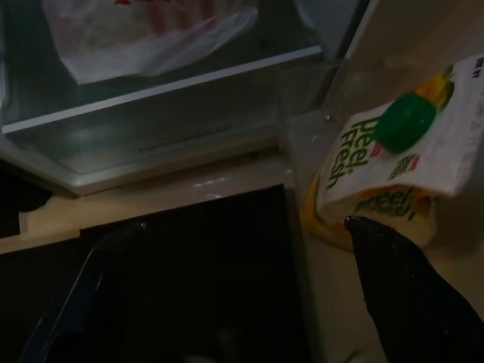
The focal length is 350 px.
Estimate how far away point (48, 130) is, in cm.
44.3
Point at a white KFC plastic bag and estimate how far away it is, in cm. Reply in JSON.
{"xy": [125, 16], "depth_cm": 37.2}
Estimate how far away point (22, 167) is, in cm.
48.3
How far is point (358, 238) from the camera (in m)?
0.102
